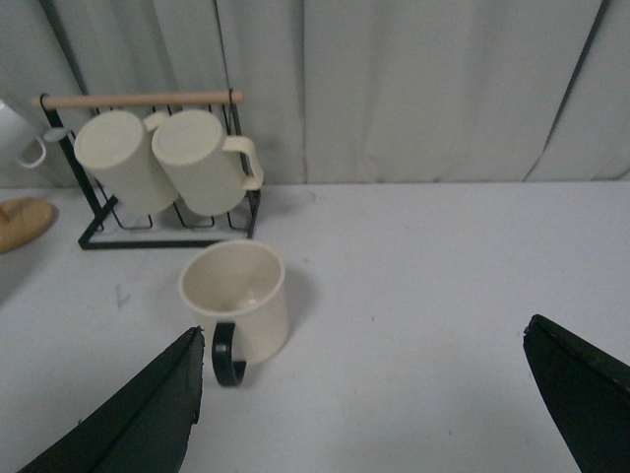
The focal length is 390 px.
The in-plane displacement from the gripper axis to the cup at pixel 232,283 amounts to 9.7cm left and 17.8cm down.
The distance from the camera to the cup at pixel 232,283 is 41.7cm.
